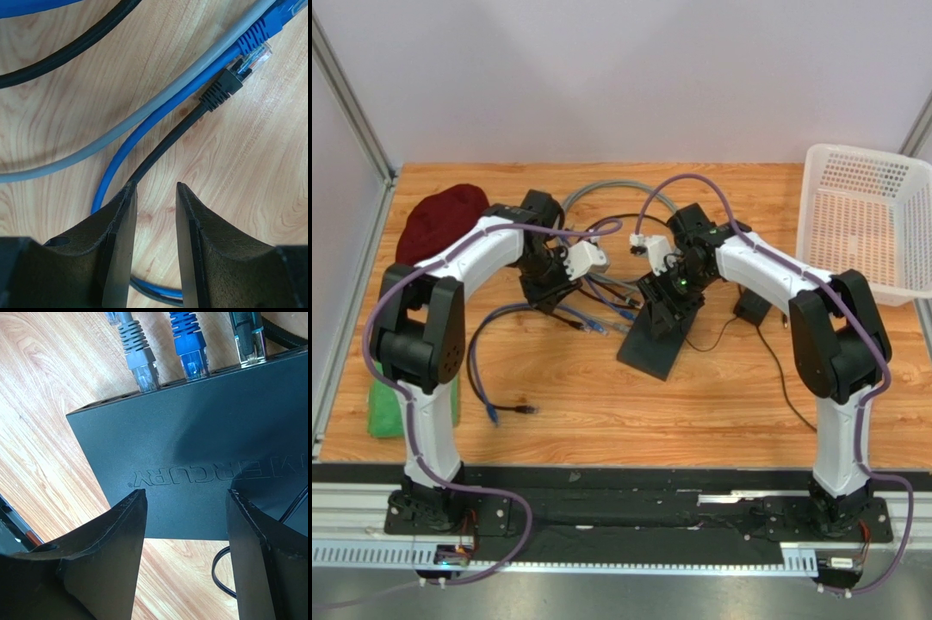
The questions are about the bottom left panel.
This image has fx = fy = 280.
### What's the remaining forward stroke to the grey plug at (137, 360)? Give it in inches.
2.0 in from the fingertips.

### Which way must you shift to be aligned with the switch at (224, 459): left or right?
right

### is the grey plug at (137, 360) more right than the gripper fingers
No

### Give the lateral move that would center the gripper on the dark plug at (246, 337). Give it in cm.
Close to 2.6 cm right.

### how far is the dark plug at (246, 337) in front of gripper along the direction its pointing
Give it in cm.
Close to 3.3 cm.

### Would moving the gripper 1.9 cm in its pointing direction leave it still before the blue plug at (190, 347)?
Yes

